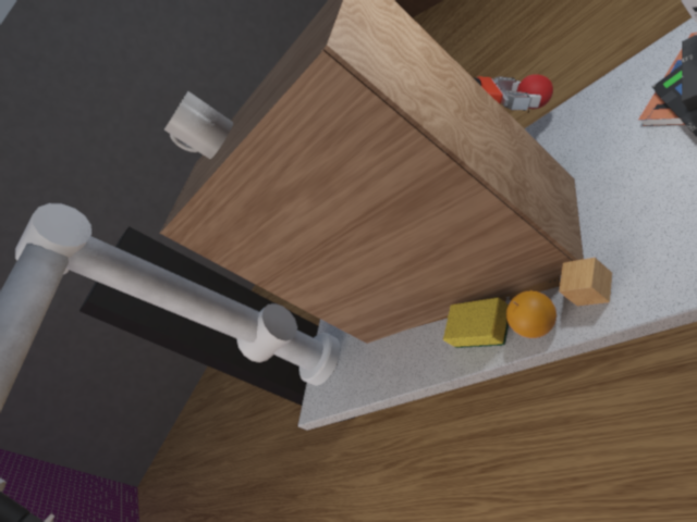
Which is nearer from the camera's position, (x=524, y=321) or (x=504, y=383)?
(x=524, y=321)

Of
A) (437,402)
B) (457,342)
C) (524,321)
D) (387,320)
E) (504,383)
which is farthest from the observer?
(437,402)

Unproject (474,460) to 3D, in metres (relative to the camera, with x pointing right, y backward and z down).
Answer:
(0.425, -1.626, 0.675)

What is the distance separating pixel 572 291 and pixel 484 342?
0.170m

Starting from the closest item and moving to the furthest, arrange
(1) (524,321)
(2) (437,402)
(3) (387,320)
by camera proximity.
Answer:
(1) (524,321)
(3) (387,320)
(2) (437,402)

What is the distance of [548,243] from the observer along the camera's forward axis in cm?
69.0

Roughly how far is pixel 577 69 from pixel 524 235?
1.926m

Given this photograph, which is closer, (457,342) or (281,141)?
(281,141)

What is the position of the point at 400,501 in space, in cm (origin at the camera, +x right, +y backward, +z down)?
(19.2, -179.0, 89.6)

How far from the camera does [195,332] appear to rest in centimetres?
191.1

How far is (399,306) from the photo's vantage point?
0.912 metres

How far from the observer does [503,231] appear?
68.7cm

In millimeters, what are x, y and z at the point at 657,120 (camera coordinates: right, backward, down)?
(469, -732, -214)

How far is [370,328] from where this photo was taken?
101.1 cm

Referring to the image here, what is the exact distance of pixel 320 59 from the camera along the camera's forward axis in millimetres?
517

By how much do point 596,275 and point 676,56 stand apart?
402 millimetres

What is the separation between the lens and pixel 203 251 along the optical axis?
2.891ft

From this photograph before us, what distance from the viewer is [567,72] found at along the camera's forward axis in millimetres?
2262

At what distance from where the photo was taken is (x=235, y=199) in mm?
739

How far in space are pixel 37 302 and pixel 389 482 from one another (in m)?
1.512

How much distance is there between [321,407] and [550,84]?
80.6 cm

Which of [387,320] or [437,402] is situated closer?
[387,320]

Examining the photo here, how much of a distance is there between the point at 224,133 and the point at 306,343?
52.9 cm
